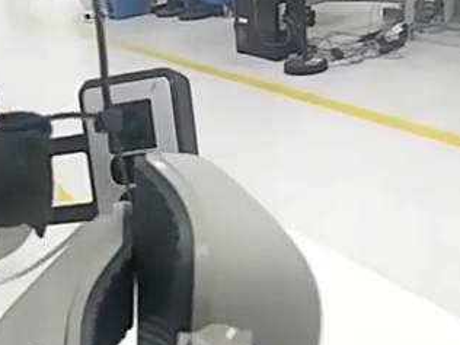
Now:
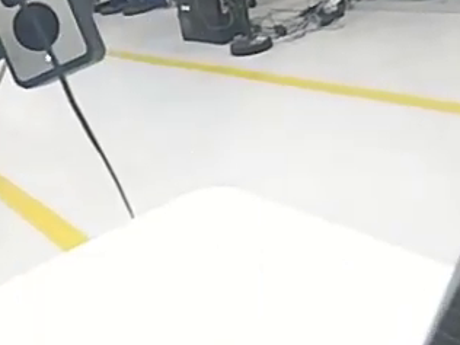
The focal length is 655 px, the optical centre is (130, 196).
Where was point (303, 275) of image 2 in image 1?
[353, 337]
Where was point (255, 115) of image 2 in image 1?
[302, 138]
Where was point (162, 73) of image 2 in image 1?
[211, 84]
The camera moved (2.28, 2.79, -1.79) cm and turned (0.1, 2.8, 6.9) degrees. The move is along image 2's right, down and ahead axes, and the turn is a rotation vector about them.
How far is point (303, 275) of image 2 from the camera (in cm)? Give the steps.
Same point in image 1: (353, 337)
Lens distortion: small
With the camera's turn undone = (353, 337) rotated by (-0.1, -2.8, -6.9) degrees = (333, 310)
Parallax in y = 310 - 275 = 35 px
Pixels from centre = 310 - 196 = 114 px
Depth = (focal length * move down - pixels from centre * move ahead) / parallax = (655 * 2.79 - 114 * (-1.79)) / 35 = (1827.45 - (-204.06)) / 35 = 2031.51 / 35 = 58.0 cm
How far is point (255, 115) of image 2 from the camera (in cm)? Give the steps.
Same point in image 1: (302, 138)
Lens distortion: small
With the camera's turn undone = (302, 138) rotated by (-0.1, -2.8, -6.9) degrees = (260, 122)
Parallax in y = 122 - 115 = 7 px, too small to triangulate
Estimated depth ≈ 281.8 cm
